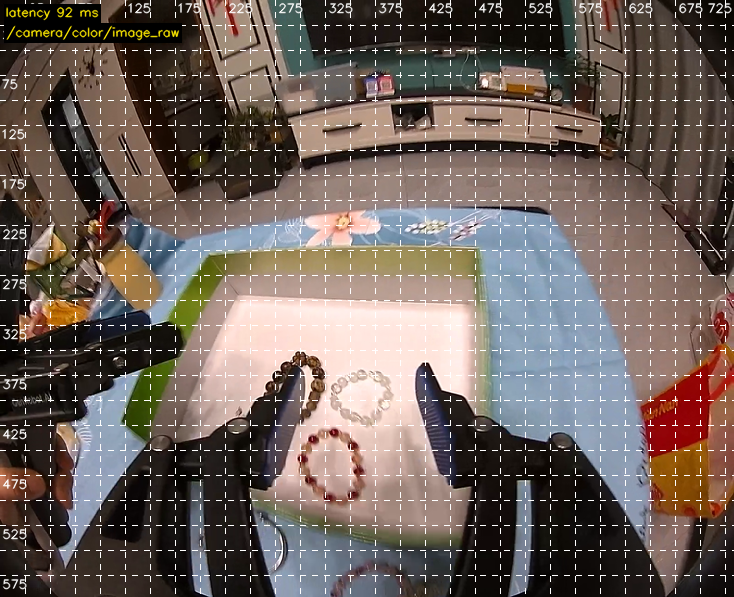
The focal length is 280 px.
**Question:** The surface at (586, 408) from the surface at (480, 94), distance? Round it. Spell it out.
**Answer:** Sixty-seven inches.

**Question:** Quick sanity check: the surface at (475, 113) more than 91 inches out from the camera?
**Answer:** No.

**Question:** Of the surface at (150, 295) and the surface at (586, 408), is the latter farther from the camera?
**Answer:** No.

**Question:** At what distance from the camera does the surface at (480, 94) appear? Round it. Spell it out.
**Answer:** Forty-seven inches.

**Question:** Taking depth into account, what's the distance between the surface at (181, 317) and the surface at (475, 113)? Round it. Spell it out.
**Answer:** Sixty-seven inches.

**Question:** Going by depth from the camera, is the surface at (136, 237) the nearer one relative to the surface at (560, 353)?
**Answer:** No.

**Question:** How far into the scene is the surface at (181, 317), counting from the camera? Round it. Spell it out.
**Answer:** Ten inches.

